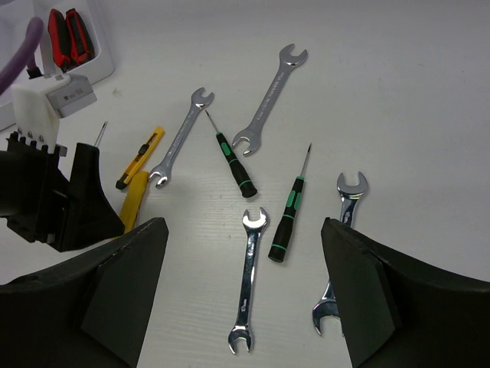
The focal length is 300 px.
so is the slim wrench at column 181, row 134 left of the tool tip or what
Yes.
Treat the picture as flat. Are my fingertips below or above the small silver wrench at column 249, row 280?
Above.
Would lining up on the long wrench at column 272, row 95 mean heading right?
Yes.
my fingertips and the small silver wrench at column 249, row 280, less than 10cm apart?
No.
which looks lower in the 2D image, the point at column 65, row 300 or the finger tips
The point at column 65, row 300.
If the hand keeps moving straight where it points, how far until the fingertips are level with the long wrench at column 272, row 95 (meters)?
0.267m forward.
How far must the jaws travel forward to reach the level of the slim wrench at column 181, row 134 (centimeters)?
Roughly 23.3cm.
